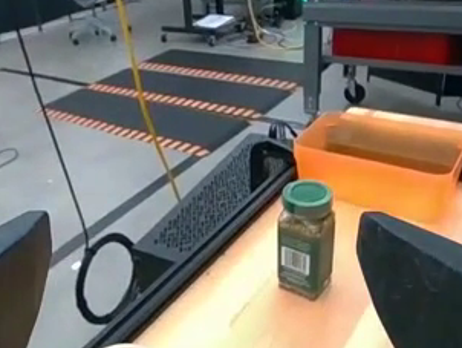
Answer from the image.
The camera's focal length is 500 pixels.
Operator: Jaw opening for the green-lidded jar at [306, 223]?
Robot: 50 millimetres
